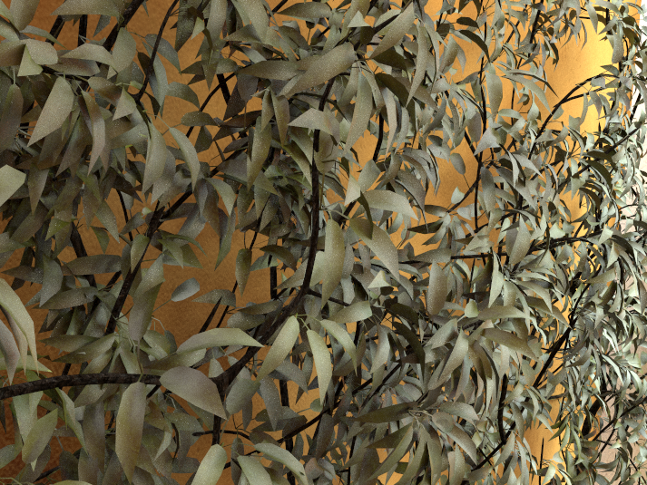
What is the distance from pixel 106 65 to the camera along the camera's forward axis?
96cm

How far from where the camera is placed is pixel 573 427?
205 cm

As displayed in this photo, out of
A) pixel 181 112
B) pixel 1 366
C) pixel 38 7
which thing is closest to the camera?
pixel 1 366

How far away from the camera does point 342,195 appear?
3.67 ft

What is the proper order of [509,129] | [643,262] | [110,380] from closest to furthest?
[110,380] < [643,262] < [509,129]

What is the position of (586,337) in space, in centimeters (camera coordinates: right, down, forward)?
(45, 16, 137)

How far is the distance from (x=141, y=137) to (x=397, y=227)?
2.13 feet

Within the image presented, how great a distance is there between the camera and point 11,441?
113 centimetres

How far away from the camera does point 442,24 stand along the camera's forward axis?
1.44 metres

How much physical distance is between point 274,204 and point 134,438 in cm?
49

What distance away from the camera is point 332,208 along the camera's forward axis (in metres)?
1.27

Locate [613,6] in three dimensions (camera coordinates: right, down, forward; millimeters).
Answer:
(673, -547, 1826)

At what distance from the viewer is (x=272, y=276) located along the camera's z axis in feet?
4.42

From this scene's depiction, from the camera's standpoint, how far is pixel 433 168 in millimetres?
1525

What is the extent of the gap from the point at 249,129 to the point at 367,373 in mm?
539

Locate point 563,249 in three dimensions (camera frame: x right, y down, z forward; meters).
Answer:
(0.42, 0.01, 1.40)

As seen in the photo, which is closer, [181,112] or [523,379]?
[181,112]

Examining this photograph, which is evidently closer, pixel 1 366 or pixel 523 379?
pixel 1 366

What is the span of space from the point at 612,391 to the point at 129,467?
1.84 metres

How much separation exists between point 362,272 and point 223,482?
546 mm

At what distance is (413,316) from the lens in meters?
0.89

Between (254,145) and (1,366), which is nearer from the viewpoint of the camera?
(1,366)

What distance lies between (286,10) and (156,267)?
377mm
